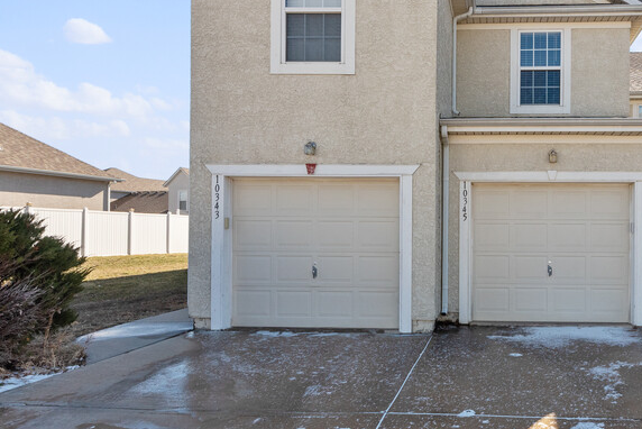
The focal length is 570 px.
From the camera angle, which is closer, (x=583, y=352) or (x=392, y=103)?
(x=583, y=352)

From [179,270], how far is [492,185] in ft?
42.8

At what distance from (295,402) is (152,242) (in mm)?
21569

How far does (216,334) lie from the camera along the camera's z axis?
8.59m

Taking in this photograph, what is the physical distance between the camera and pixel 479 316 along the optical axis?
8760 mm

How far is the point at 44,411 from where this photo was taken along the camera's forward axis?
5672 millimetres

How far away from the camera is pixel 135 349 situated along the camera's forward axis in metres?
7.87

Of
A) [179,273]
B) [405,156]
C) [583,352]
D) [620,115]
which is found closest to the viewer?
[583,352]

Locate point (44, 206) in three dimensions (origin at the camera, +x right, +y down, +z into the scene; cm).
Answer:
(-952, -38, 2266)

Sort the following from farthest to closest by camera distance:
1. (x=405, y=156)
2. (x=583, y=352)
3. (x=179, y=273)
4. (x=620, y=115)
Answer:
(x=179, y=273), (x=620, y=115), (x=405, y=156), (x=583, y=352)

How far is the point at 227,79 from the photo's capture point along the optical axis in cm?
855

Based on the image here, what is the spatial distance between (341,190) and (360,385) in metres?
3.36

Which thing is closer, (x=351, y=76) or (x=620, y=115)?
(x=351, y=76)

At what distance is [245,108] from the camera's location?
8.51m

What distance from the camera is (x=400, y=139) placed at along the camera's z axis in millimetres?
8021

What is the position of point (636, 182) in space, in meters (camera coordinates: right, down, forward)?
(4.80, -0.48, 7.93)

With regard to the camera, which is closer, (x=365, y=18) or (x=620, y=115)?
(x=365, y=18)

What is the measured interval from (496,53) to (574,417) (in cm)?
772

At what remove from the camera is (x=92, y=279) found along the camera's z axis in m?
16.8

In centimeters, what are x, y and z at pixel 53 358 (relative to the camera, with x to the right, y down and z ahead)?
(-283, 156, 706)

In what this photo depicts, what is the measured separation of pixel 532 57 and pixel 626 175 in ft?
11.5

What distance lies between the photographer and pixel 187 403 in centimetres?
565

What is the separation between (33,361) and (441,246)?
531 cm
